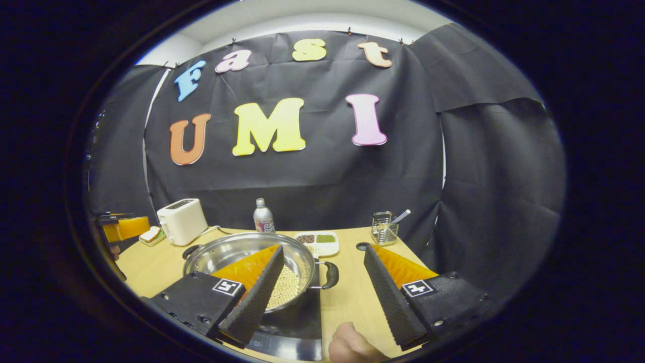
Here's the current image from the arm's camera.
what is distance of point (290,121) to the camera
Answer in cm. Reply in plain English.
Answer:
The camera is separated from point (290,121) by 71.0cm.
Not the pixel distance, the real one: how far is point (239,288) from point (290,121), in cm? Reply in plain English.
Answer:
The estimated distance from point (290,121) to point (239,288) is 77.8cm.
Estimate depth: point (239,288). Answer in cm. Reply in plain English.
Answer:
The depth at point (239,288) is 6.2cm.
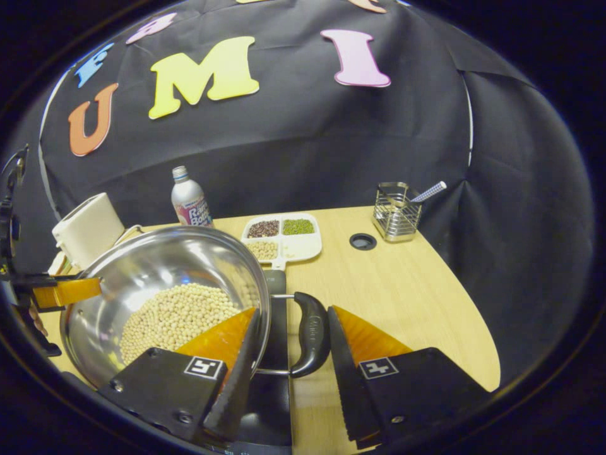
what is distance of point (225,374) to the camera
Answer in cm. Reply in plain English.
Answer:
The camera is separated from point (225,374) by 5.7cm.
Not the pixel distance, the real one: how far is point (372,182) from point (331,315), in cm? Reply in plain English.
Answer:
The estimated distance from point (331,315) to point (372,182) is 56.1cm.
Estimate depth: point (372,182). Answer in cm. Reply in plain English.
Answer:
The depth at point (372,182) is 59.8cm.
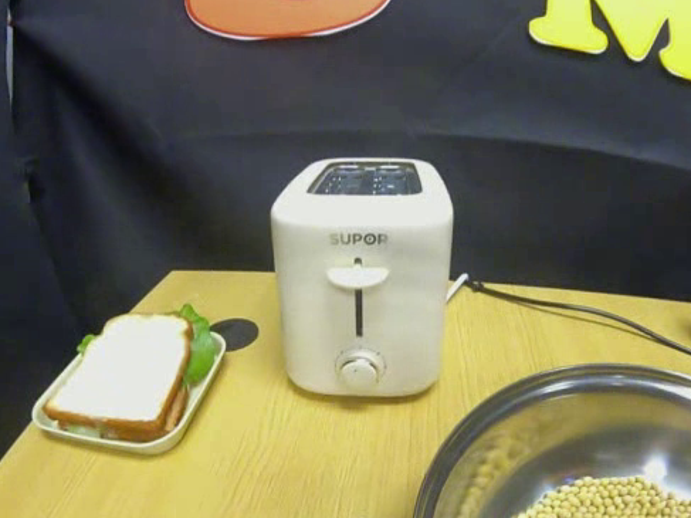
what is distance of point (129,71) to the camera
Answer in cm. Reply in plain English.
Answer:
The camera is separated from point (129,71) by 51.0cm.
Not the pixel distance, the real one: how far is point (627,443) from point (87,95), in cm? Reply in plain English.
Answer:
The estimated distance from point (87,95) to point (627,443) is 72.3cm.
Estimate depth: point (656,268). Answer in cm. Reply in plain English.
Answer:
The depth at point (656,268) is 57.2cm.
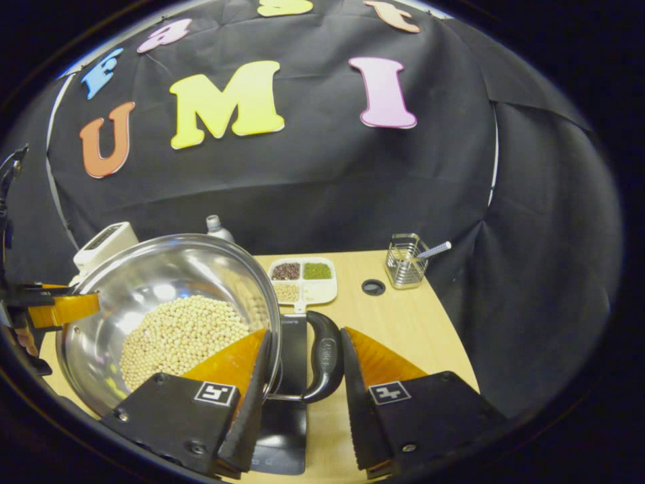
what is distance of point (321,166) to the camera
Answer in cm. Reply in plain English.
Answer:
The camera is separated from point (321,166) by 58.4cm.
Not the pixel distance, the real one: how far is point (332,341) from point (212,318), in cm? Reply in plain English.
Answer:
The estimated distance from point (212,318) to point (332,341) is 13.6cm.
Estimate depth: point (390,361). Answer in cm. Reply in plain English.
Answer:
The depth at point (390,361) is 8.8cm.
